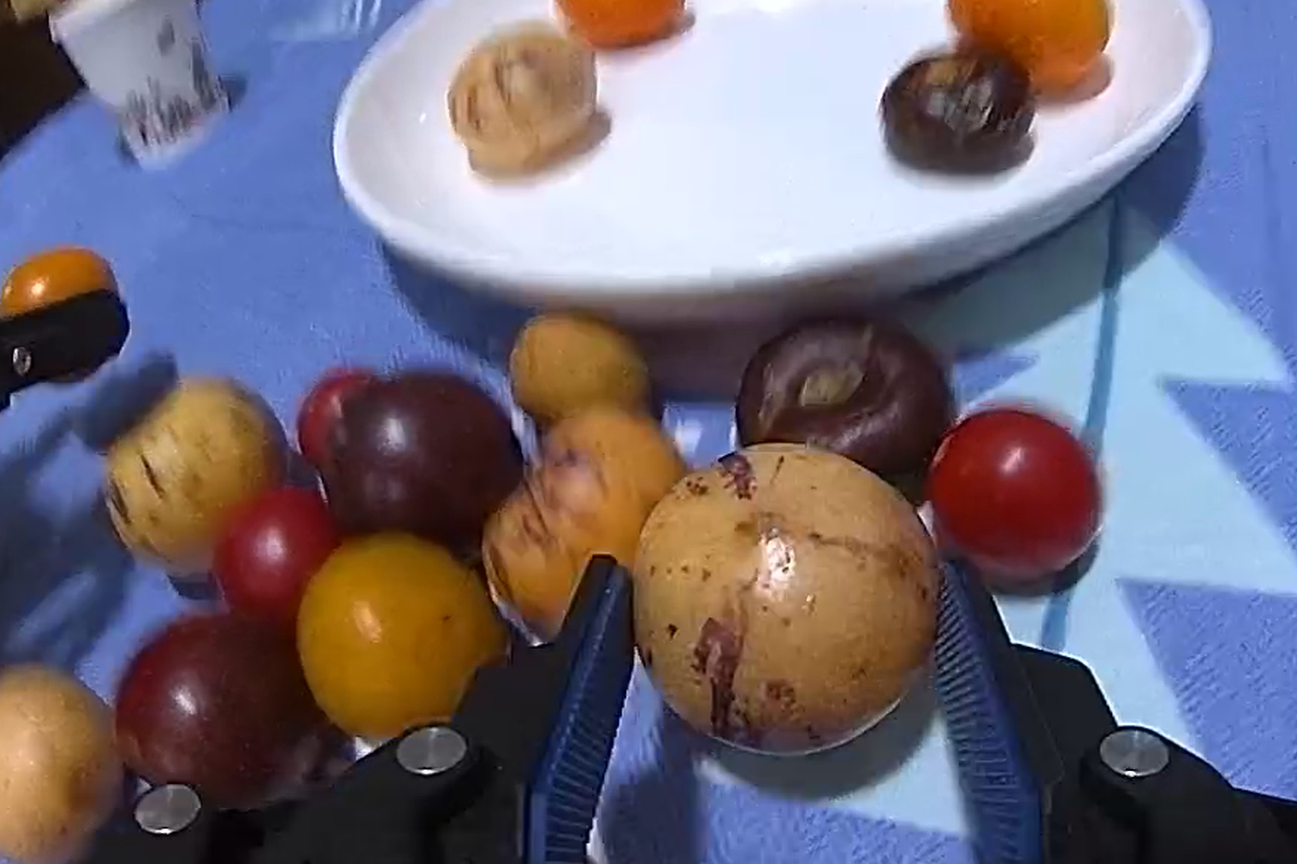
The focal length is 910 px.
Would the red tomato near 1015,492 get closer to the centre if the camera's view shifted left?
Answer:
No.
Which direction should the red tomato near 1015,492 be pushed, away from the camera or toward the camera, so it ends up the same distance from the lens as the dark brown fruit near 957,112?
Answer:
Away from the camera.
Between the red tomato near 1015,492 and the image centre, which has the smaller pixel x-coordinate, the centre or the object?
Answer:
The centre.
